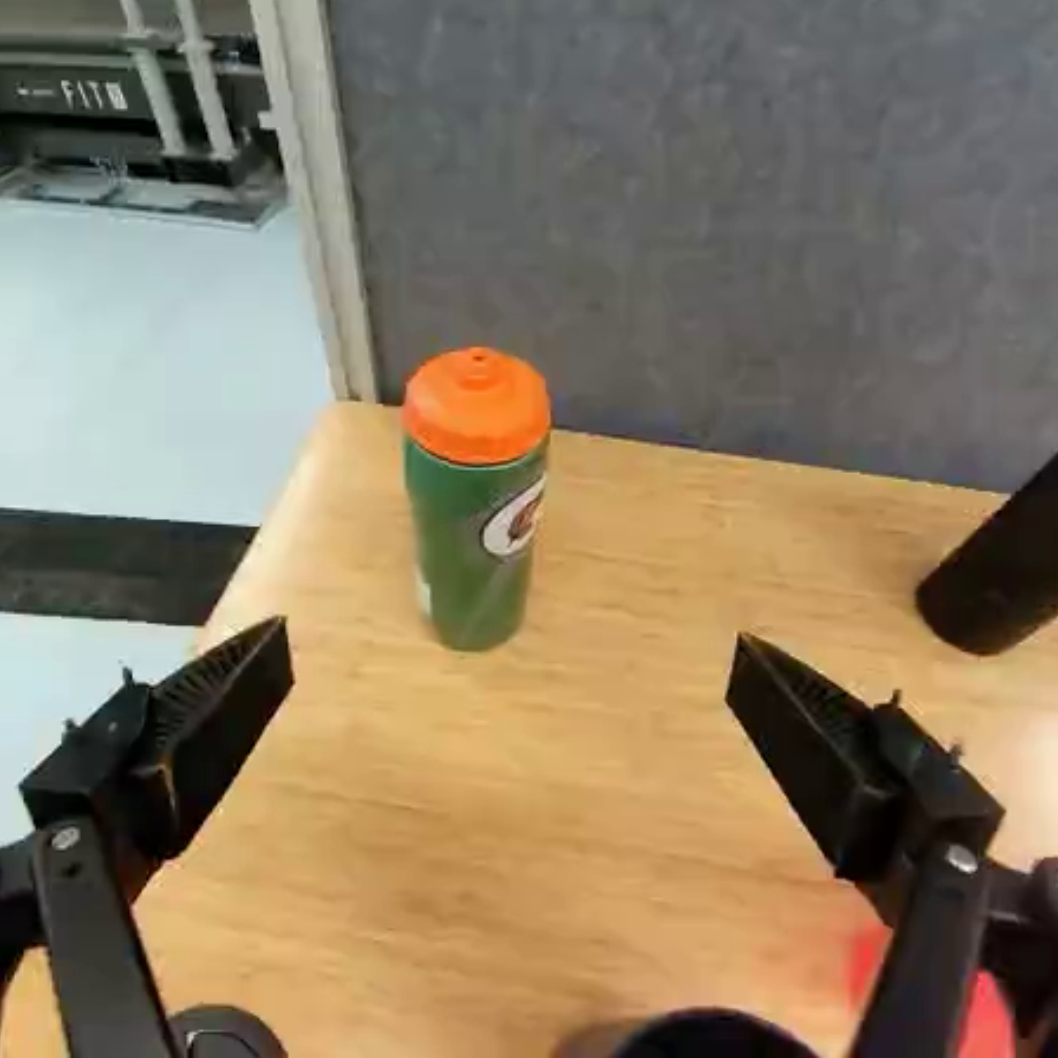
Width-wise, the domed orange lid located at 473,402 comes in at 3 in.
